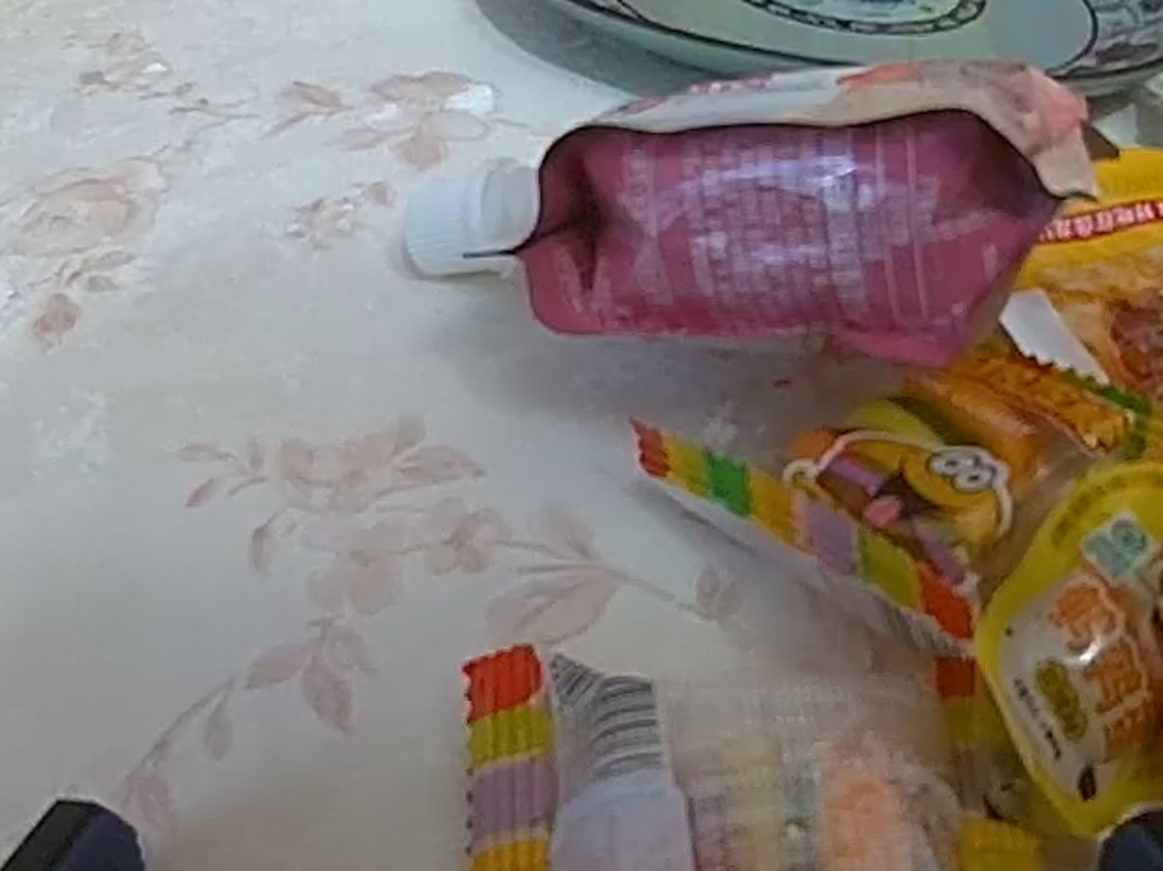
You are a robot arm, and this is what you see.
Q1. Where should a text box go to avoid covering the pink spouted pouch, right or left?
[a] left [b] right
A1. [a]

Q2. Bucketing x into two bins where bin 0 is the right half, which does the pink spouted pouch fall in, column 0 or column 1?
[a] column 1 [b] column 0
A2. [b]

